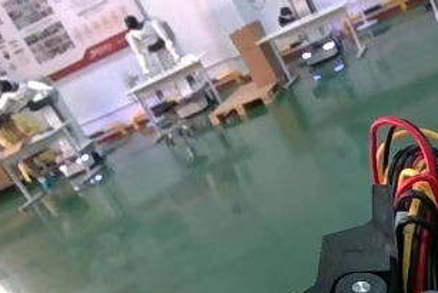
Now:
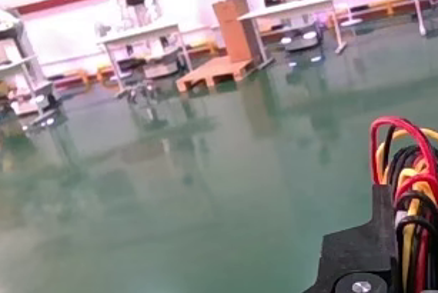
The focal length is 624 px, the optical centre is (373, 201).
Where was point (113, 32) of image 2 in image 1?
[141, 80]
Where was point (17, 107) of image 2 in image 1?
[66, 170]
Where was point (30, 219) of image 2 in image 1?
[97, 274]
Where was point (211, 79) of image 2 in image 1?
[242, 107]
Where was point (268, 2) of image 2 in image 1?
[283, 21]
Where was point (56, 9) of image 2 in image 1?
[85, 69]
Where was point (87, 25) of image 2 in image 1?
[116, 78]
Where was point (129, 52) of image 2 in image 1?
[159, 96]
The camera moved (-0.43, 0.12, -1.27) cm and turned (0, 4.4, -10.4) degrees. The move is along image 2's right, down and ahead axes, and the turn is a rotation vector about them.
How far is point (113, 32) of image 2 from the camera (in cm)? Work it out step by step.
Same point in image 1: (141, 80)
Lens distortion: small
Corrected for the turn = (141, 80) rotated by (0, -4.4, 10.4) degrees = (112, 31)
Shift in x = 112 - 113 = -1 px, too small to triangulate
Estimated depth: about 738.4 cm
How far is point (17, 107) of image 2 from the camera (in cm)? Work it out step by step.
Same point in image 1: (66, 170)
Lens distortion: small
Corrected for the turn = (66, 170) rotated by (0, -4.4, 10.4) degrees = (16, 107)
Shift in x = 16 - 17 = -1 px, too small to triangulate
Estimated depth: about 747.0 cm
